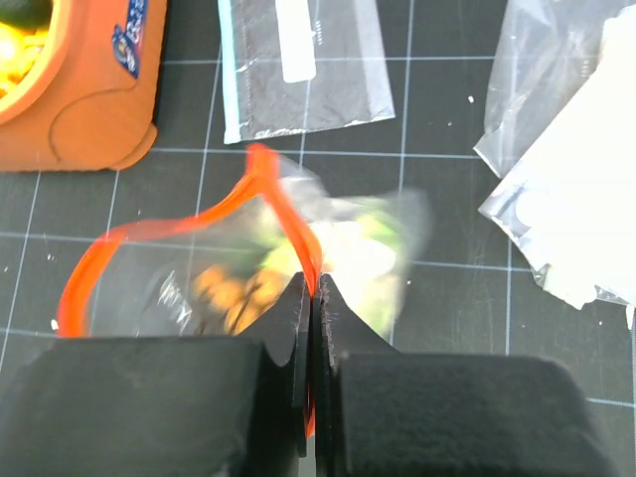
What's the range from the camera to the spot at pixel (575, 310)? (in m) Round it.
0.35 m

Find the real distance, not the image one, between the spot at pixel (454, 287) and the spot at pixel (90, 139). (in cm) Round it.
37 cm

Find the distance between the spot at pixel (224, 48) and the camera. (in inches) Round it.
17 in

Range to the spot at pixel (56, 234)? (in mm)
441 mm

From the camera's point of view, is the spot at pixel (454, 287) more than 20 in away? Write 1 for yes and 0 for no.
0

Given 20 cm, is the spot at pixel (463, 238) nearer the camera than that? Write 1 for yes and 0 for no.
0

